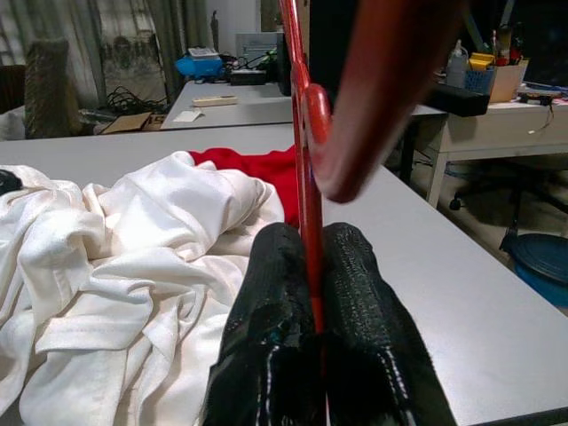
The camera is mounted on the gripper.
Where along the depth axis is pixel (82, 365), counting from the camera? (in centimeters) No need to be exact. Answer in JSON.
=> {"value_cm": 18}
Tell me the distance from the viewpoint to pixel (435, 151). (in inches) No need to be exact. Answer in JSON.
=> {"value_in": 39}
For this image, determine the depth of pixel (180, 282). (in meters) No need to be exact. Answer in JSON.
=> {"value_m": 0.21}
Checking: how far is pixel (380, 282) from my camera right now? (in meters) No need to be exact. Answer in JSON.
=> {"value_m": 0.07}
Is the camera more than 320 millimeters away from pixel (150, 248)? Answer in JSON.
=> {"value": false}
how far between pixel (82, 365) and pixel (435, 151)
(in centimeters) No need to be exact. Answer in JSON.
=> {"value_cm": 99}
